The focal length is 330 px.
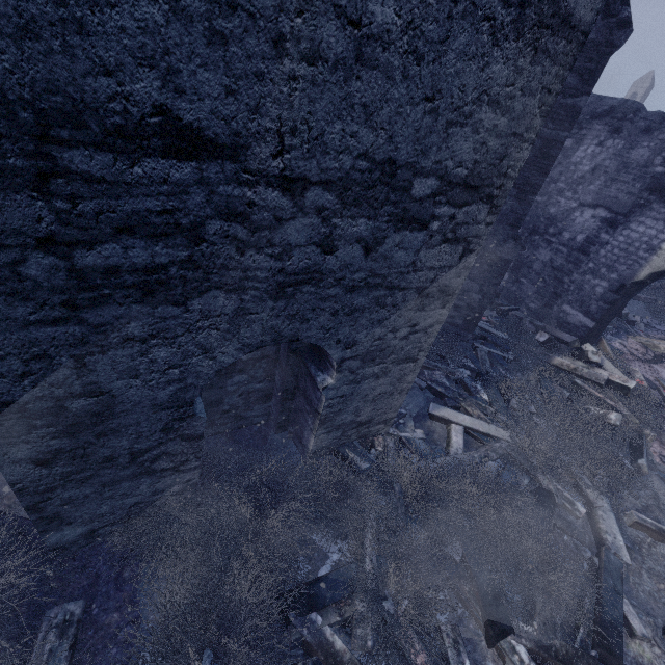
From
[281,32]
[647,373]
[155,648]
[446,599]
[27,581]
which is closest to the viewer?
[281,32]

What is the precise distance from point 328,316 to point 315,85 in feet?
4.58

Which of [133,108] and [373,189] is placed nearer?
[133,108]

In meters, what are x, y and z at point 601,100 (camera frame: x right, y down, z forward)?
(5.20, -4.49, 6.43)

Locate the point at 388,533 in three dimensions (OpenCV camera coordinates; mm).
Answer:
(532, 1925, 3184)

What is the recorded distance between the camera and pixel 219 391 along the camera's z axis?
350 cm

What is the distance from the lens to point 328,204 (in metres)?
1.91

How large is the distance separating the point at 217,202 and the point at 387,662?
11.3ft

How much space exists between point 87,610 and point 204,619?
35.6 inches

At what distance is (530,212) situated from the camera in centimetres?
770

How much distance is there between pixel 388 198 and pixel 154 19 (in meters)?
1.37

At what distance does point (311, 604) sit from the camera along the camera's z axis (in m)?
2.68

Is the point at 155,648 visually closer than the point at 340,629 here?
Yes

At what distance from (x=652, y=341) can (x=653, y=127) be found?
5.56 m

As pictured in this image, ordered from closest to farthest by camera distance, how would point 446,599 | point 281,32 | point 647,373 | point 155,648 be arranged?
point 281,32, point 155,648, point 446,599, point 647,373

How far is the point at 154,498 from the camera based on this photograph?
2.83 m

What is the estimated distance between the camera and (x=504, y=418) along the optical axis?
16.2 feet

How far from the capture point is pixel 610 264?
21.1ft

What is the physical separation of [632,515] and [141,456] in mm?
5708

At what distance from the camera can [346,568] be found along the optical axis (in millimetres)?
2941

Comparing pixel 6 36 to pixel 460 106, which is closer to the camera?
pixel 6 36

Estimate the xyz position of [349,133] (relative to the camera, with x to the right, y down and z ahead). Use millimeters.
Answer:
(89, -1030, 1722)

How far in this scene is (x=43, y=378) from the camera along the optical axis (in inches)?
68.5
